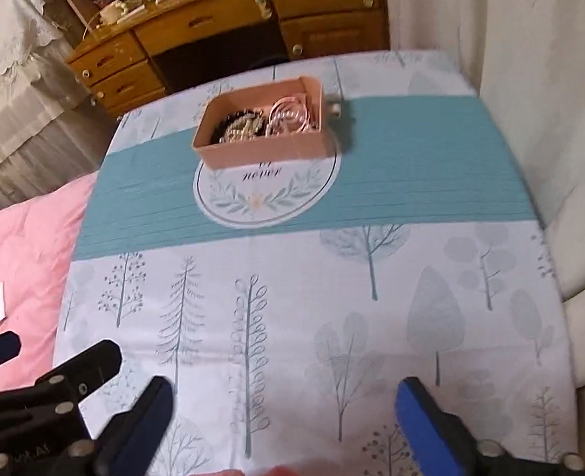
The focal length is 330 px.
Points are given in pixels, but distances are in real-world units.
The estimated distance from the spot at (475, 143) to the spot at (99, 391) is 58.7 cm.
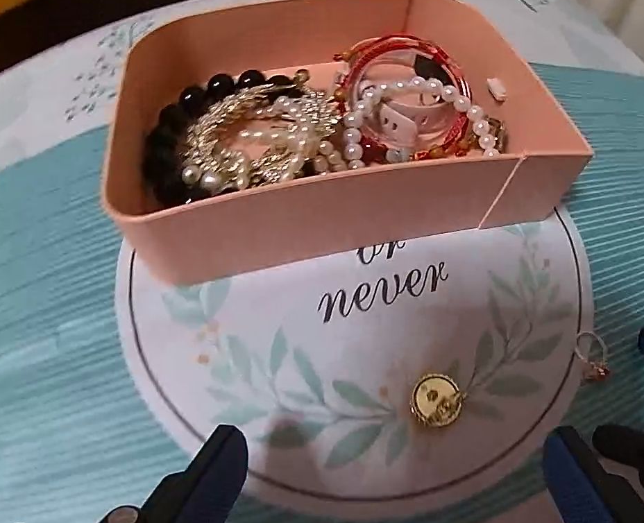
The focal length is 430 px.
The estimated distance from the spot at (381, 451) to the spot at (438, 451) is 2.0 cm.
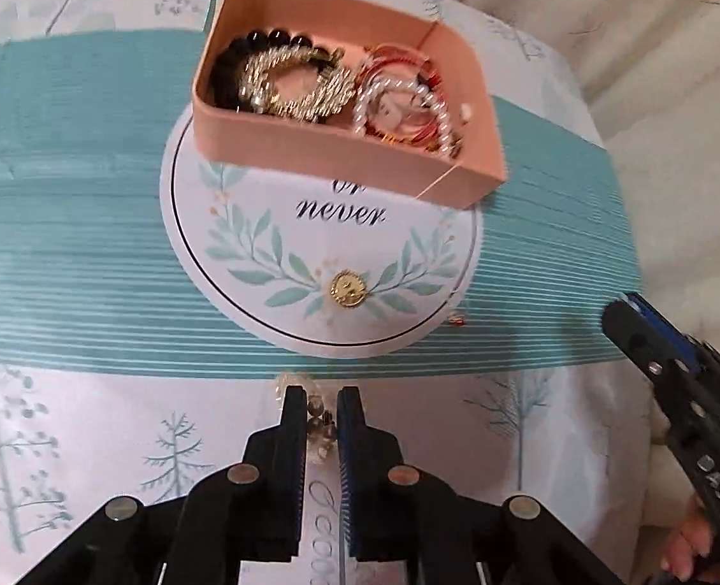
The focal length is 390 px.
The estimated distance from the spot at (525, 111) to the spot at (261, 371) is 32.3 cm.
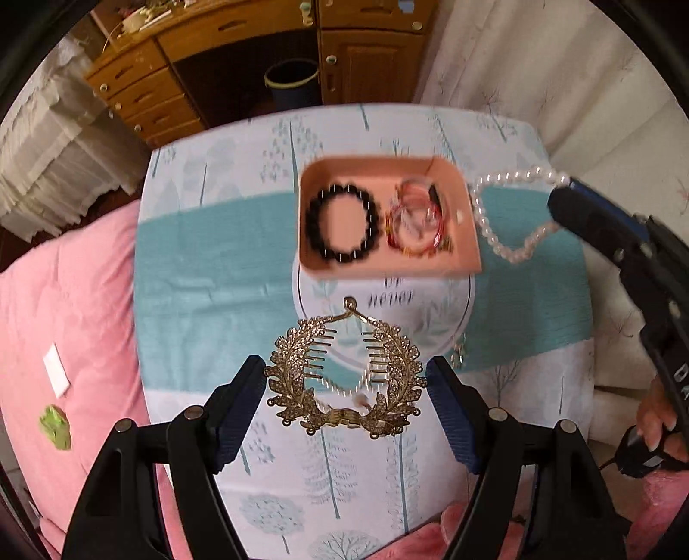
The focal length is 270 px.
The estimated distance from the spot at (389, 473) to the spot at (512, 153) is 47.8 cm.
